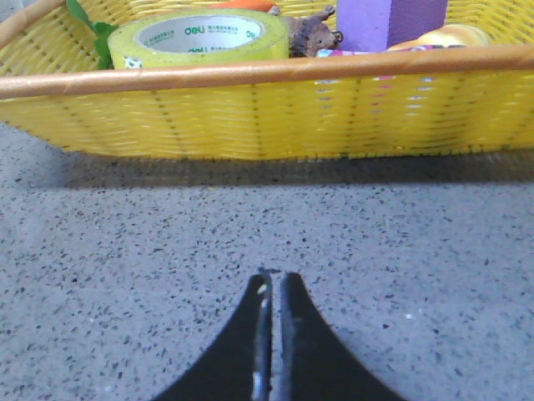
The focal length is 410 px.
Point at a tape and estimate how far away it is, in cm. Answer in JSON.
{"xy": [189, 37], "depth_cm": 29.6}
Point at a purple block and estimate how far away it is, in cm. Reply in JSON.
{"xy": [373, 25], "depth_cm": 31.1}
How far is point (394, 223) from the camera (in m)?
0.195
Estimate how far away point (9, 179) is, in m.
0.243
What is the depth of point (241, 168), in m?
0.238
